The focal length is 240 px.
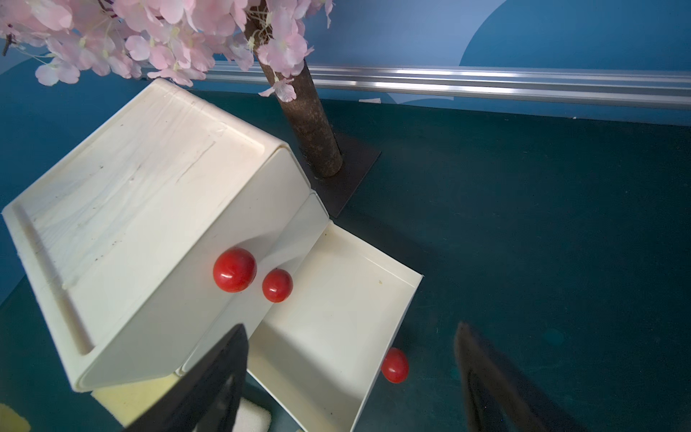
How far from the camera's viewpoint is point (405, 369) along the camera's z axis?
26.8 centimetres

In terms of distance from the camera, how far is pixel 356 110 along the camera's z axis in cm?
52.4

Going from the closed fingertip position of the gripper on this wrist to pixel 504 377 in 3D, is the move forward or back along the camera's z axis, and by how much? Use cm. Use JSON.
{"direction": "back", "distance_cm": 2.7}

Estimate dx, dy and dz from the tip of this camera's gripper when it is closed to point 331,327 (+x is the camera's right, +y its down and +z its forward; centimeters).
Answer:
(-2.0, 10.6, 23.9)

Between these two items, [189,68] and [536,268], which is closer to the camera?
[189,68]

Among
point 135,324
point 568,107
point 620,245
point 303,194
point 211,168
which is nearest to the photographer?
point 135,324

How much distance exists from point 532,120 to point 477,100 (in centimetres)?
9.7

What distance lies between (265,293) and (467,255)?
27.3 cm

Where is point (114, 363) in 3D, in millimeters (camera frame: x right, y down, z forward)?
(-147, 93, 154)

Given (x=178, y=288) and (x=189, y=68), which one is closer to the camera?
(x=178, y=288)

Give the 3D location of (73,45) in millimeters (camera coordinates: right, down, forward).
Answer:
(-268, -147, 237)

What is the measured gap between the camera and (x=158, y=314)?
0.167 meters

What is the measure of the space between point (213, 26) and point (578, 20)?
45.9cm

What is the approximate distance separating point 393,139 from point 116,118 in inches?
15.61

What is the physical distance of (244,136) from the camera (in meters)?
0.210

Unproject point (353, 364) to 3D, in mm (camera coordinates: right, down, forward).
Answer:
(10, 190, 310)

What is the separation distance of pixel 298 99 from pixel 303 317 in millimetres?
280

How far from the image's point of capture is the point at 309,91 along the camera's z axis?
1.030 feet

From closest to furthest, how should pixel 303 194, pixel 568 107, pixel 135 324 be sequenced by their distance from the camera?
pixel 135 324 < pixel 303 194 < pixel 568 107

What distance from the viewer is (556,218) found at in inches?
13.42

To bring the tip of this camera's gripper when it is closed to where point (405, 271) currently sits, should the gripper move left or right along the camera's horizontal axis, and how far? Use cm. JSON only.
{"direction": "right", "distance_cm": 7.6}

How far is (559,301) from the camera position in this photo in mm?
296

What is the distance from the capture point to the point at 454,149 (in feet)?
1.406

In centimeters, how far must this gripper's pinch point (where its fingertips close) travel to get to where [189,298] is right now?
14.7

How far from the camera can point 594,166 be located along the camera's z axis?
363 mm

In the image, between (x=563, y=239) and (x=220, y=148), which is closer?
(x=220, y=148)

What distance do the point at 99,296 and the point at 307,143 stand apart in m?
0.282
